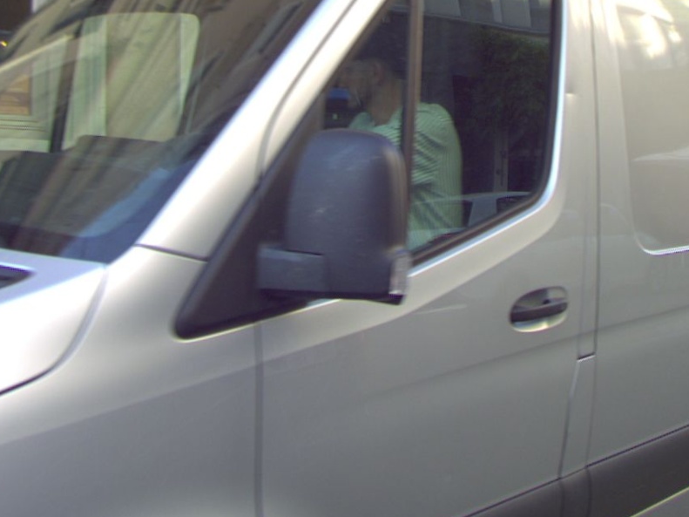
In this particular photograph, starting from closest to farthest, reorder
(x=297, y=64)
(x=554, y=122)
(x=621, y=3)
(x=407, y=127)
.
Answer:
(x=297, y=64) → (x=407, y=127) → (x=554, y=122) → (x=621, y=3)

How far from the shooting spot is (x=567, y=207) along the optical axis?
2104 mm

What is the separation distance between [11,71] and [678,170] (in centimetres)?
227

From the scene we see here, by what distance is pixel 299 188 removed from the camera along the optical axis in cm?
168

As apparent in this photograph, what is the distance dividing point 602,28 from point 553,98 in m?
0.24

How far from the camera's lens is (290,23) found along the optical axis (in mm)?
1672

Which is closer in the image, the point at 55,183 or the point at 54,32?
the point at 55,183

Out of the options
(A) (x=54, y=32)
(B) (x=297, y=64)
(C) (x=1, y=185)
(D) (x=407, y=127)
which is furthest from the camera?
(A) (x=54, y=32)

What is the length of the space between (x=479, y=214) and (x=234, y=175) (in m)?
0.97

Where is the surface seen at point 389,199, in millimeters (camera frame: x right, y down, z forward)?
(123, -155, 2330)

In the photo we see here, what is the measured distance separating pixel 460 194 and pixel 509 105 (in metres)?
0.28

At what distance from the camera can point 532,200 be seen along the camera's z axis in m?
2.19

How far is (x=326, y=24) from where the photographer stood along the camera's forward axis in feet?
5.40

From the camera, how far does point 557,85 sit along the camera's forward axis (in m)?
2.23

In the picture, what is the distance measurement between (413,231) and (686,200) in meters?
0.96

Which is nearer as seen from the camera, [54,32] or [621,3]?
[621,3]

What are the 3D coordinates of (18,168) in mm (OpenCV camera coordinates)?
(-700, -185, 1839)

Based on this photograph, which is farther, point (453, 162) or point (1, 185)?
point (453, 162)

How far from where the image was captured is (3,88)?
298 centimetres

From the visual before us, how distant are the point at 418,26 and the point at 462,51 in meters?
0.42

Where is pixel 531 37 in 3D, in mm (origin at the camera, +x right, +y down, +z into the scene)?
(532, -606, 2428)

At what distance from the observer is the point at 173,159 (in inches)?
64.0

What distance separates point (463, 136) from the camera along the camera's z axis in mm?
2377
